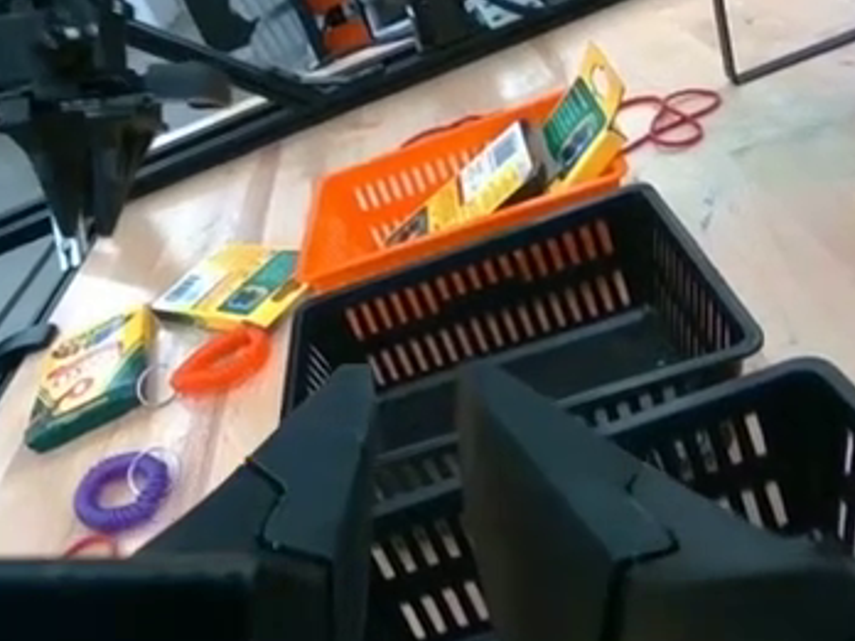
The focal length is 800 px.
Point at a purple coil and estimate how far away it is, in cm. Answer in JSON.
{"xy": [131, 514], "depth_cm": 36.1}
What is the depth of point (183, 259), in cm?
60.9
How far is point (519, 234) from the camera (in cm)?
33.0
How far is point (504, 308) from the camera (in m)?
0.342
